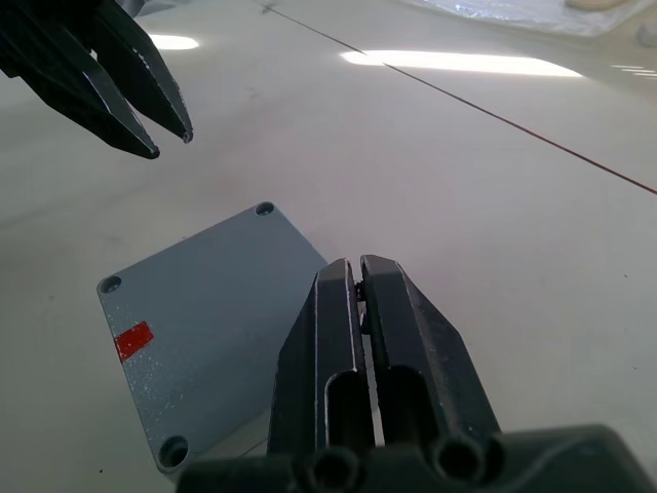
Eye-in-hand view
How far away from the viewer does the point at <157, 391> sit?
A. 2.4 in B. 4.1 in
B.
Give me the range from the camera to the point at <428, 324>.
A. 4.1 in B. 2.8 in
B.
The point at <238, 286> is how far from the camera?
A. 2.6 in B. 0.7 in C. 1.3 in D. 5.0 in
D.
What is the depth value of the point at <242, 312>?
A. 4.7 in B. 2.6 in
A.
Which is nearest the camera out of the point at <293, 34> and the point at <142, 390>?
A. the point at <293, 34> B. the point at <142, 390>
B.
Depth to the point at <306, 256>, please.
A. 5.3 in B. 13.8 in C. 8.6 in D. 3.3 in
A.
